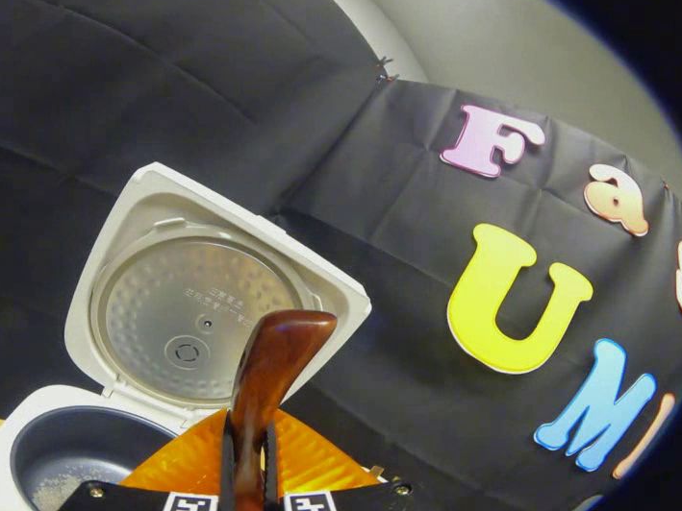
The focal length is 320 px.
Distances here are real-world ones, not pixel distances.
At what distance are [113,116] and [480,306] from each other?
0.931 m

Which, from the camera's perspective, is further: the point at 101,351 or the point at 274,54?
the point at 274,54

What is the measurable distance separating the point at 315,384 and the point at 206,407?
0.475 metres

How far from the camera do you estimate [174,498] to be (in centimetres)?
4.9

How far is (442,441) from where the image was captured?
0.563 metres

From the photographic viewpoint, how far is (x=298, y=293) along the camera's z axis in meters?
0.240

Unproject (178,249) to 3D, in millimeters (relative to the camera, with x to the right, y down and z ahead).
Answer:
(-113, -6, 197)

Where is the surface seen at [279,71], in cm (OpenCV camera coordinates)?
(-12.2, -59.8, 72.4)

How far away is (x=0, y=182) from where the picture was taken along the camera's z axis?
0.971 feet

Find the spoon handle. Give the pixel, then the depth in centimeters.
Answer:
[276, 360], 9.9 centimeters

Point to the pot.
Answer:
[75,457]

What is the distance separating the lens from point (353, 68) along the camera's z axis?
0.945m

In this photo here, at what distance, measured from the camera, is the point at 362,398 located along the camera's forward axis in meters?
0.646

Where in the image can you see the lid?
[195,308]

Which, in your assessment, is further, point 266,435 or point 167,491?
point 266,435

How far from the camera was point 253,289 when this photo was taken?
0.228 meters

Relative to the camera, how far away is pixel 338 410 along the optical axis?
0.643 m

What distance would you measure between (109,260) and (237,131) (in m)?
0.647

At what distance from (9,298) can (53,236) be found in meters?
0.206

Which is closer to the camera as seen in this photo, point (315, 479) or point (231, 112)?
point (315, 479)
